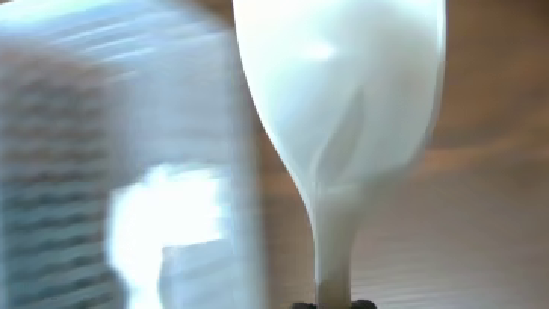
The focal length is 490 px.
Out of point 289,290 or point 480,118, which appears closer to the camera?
point 480,118

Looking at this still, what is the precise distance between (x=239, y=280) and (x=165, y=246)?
0.059 metres

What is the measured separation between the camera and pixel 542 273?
226 mm

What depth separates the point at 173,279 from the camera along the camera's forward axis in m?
0.323

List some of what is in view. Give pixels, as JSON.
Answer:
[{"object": "clear container", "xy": [71, 164]}, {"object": "white spoon", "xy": [336, 58]}]

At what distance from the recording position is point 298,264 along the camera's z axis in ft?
0.940

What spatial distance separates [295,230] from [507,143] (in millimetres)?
127

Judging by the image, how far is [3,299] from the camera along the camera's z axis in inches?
10.61

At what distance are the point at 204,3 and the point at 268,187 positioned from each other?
4.87 inches

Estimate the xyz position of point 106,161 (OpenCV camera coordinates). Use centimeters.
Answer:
(-10.8, 0.5, 33.3)

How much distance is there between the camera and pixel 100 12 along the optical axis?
0.952 ft

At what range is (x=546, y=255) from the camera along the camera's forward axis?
0.226 m

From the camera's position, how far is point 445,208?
0.248 m

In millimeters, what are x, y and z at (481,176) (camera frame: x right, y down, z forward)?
(106, 11, 240)

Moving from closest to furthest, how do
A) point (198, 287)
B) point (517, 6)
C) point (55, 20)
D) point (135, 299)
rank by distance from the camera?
1. point (517, 6)
2. point (55, 20)
3. point (198, 287)
4. point (135, 299)

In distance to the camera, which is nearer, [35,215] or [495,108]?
[495,108]

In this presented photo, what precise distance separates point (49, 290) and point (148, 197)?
0.079 meters

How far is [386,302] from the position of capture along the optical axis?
0.860ft
